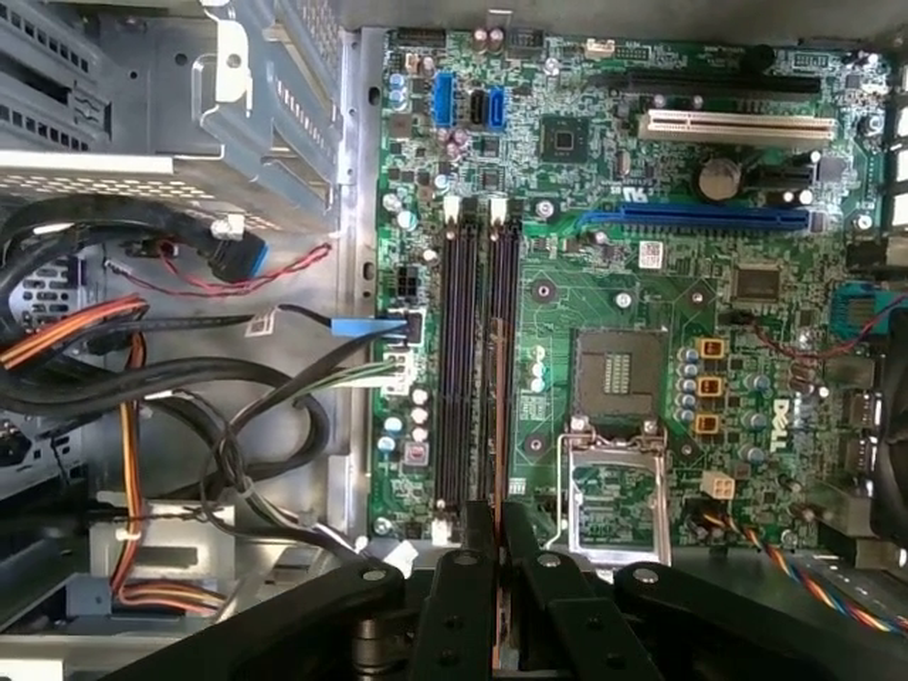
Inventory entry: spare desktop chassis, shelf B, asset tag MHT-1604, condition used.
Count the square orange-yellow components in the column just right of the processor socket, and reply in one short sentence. There are three of them.
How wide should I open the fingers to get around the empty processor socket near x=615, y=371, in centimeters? 4.3
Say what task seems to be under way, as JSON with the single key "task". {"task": "fitting a part into a desktop computer"}
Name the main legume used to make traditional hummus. Chickpeas
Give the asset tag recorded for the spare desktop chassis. MHT-1604
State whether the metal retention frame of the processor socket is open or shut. Open
